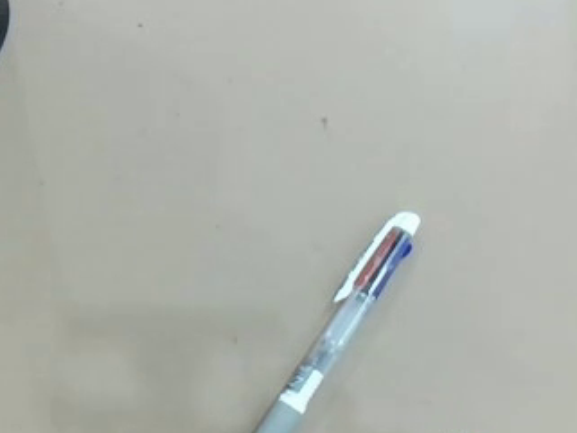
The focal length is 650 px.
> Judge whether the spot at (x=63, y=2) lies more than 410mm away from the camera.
no
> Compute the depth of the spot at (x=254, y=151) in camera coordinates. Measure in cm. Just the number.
26.2
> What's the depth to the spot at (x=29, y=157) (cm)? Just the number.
24.5
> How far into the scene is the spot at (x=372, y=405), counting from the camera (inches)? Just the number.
9.7
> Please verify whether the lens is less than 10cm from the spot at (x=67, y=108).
no
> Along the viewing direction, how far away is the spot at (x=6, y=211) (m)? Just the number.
0.238
